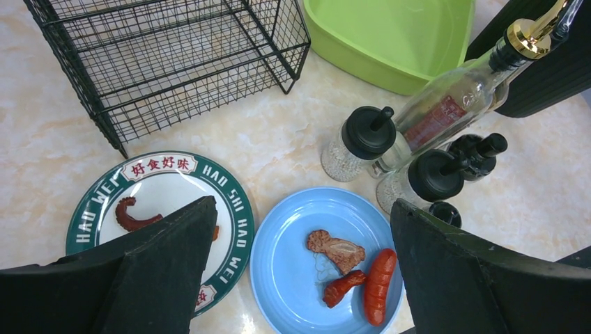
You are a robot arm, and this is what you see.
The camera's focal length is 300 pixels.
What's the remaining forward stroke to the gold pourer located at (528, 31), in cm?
Roughly 14.3 cm ahead of the tips.
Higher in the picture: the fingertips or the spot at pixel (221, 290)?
The fingertips are higher in the picture.
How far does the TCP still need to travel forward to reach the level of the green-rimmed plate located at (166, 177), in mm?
Something like 152 mm.
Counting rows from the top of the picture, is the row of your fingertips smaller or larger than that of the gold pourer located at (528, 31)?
The row number is larger for the fingertips.
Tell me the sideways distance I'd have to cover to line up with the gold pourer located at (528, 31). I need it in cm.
Should be 17.3 cm right.
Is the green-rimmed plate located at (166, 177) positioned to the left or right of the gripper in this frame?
Left, I think.
